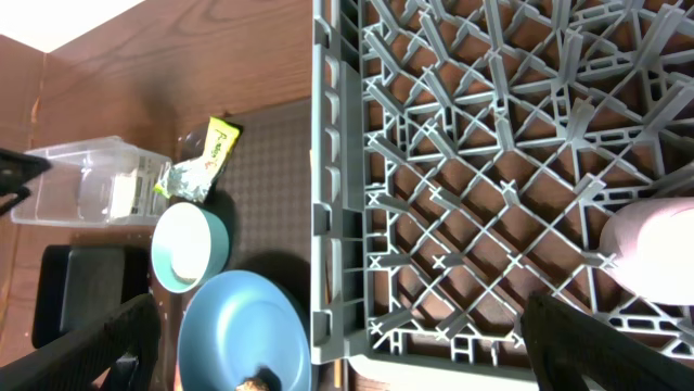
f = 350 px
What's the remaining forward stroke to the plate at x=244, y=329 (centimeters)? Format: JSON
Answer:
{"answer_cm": 27}
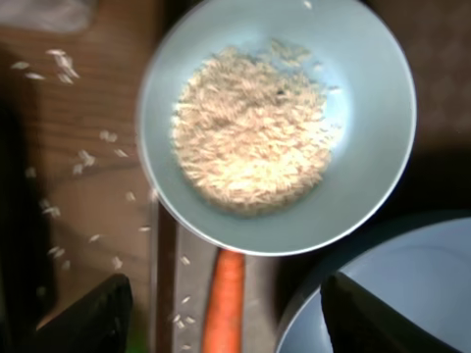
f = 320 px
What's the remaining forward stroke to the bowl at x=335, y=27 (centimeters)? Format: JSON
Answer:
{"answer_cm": 8}
